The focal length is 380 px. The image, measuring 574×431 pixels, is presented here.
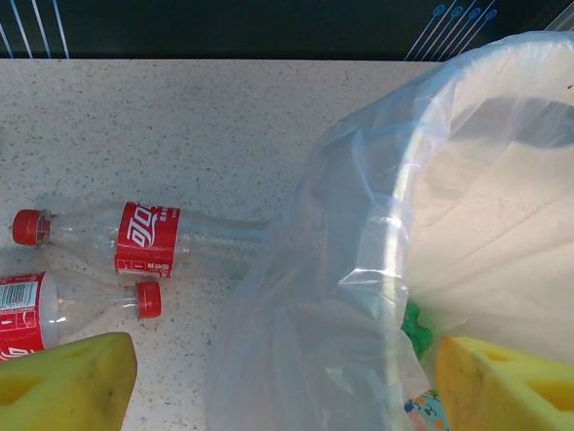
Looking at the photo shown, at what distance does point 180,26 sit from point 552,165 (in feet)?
1.340

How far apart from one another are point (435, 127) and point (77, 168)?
0.370m

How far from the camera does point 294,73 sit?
0.529 metres

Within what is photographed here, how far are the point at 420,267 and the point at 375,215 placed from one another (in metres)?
0.252

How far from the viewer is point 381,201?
8.7 cm

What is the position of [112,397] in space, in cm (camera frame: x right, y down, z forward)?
(-3.8, 4.0, 8.2)

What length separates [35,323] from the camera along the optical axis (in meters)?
0.255

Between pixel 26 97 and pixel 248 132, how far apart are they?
239mm

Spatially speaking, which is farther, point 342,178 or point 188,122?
point 188,122

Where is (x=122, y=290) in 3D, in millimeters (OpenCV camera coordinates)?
(-147, 67, 335)

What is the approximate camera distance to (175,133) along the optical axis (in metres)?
0.427

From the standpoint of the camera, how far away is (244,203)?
415 mm

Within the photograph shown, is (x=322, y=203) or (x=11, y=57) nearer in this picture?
(x=322, y=203)

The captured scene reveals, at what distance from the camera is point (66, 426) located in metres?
0.065

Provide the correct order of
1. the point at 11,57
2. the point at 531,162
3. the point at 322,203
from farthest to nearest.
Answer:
the point at 11,57
the point at 531,162
the point at 322,203

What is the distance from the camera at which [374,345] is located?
0.252 feet

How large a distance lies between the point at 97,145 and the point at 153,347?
0.216 metres

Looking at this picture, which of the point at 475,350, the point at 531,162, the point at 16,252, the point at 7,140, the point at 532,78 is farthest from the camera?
the point at 7,140

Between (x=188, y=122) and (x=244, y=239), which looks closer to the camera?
(x=244, y=239)

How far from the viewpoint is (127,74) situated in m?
0.442

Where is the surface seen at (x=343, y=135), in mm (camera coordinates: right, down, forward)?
(17, -24, 115)

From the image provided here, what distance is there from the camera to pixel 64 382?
65 mm

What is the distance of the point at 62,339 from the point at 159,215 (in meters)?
0.120
